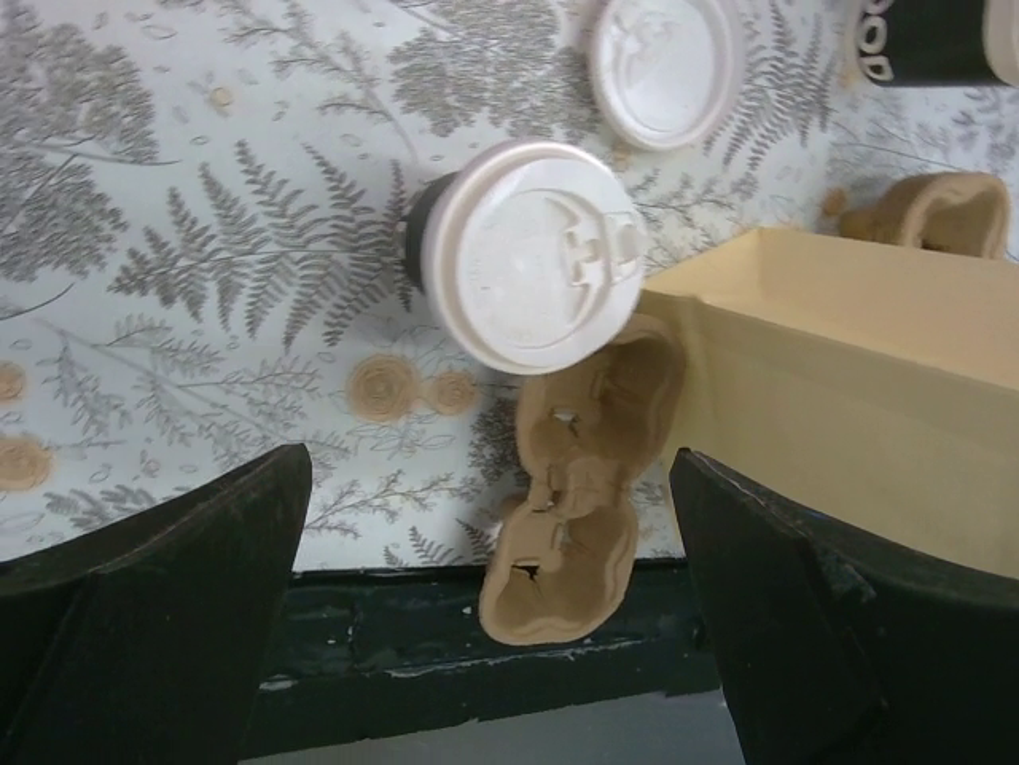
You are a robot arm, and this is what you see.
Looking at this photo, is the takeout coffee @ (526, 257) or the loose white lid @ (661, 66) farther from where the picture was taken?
loose white lid
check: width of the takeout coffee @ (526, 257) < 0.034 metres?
No
